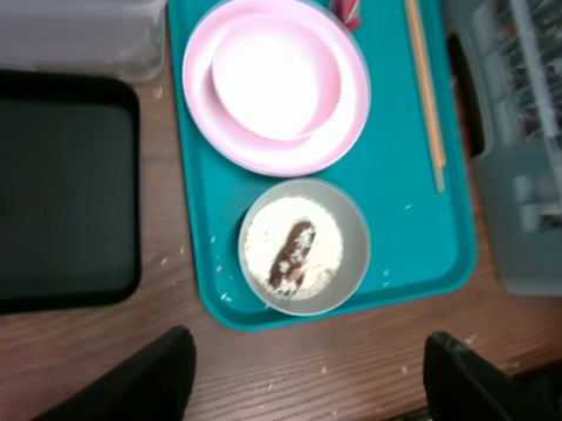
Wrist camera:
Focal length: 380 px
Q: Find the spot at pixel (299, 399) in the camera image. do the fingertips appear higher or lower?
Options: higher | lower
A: higher
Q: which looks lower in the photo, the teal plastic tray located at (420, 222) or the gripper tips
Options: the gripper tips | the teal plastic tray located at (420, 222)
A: the gripper tips
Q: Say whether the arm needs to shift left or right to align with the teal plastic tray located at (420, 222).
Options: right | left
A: right
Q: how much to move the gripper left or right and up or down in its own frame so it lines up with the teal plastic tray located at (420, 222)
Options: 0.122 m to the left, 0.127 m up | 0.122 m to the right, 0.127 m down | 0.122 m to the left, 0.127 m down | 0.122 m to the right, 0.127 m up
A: 0.122 m to the right, 0.127 m down
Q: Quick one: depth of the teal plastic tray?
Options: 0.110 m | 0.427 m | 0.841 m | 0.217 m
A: 0.427 m
